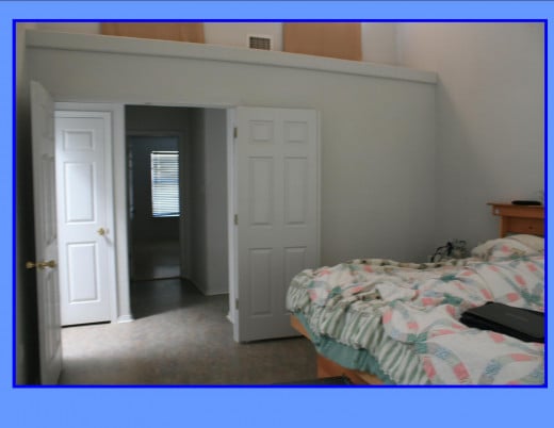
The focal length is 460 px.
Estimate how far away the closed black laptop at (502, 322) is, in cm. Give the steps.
Opposite edges: (461, 313), (544, 331)
True size ≈ 35.4 cm
Apparent size = √((544 − 461)² + (331 − 313)²) = 85 px
Distance from the camera = focal length × true size ÷ apparent size = 460 × 35.4 ÷ 85 = 191.6 cm
